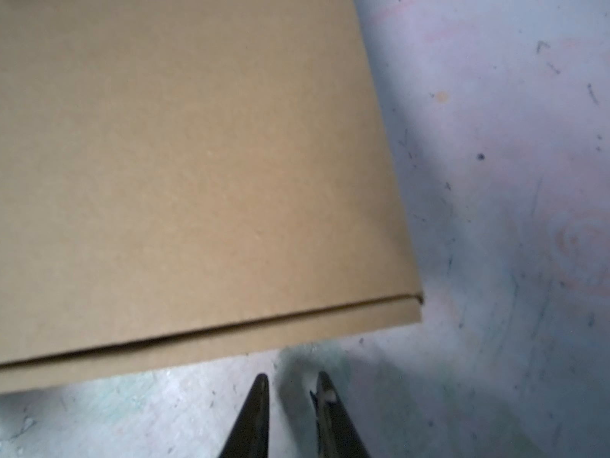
Could you estimate how far the spot at pixel (x=46, y=195) is from the camera? In cm, please.
=> Roughly 6.8 cm from the viewpoint.
depth from camera for the cardboard @ (x=153, y=178)
In cm, please.
=> About 7.0 cm.
How far back from the spot at pixel (x=211, y=236) is the spot at pixel (x=493, y=22) along the optical axis? In cm, please.
=> 7.4 cm more distance.
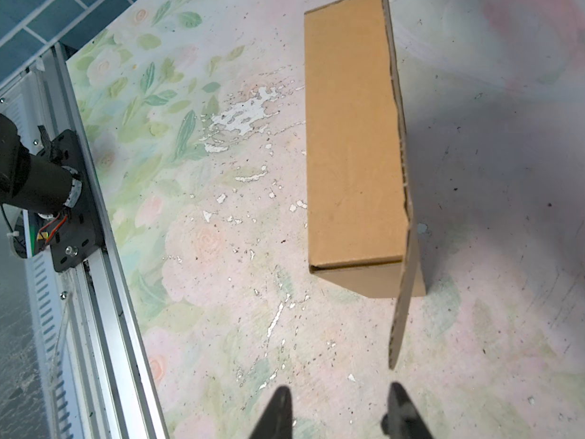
Could you estimate how far the box @ (x=351, y=142) is from the camera? In cm, please.
=> Roughly 15.7 cm from the viewpoint.
depth from camera for the spot at pixel (x=106, y=156)
In cm, please.
=> About 48.1 cm.
How far back from the spot at pixel (x=487, y=154) is the spot at pixel (x=25, y=415) along the optical axis? In cm, please.
=> 12.9 cm more distance.
